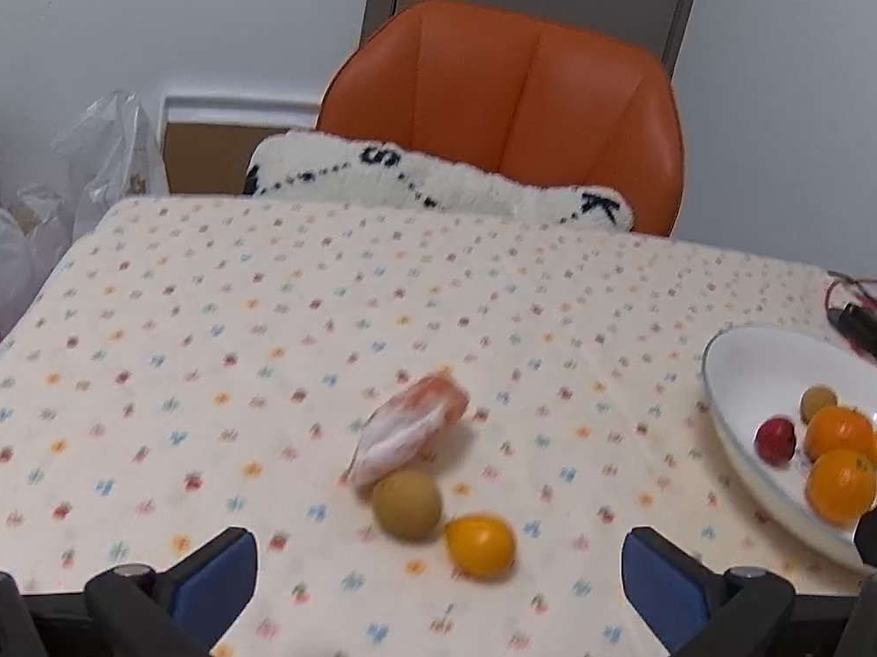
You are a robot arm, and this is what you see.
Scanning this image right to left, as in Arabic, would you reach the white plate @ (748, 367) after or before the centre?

before

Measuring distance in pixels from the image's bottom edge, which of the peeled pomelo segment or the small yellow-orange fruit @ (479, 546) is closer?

the small yellow-orange fruit

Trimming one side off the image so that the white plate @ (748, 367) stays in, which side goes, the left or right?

left

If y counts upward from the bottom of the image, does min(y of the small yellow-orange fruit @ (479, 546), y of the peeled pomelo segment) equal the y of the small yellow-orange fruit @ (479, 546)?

yes

